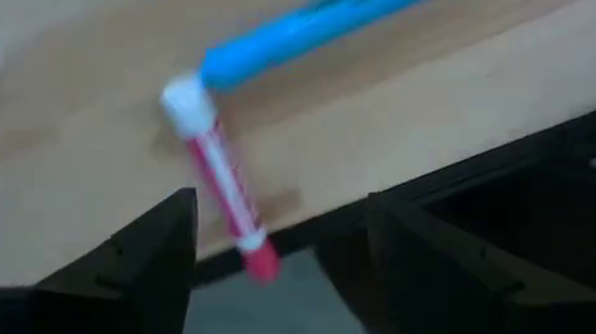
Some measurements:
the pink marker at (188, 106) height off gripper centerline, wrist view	Up 0.4 inches
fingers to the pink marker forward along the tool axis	2.6 inches
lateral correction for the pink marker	Left 1.4 inches
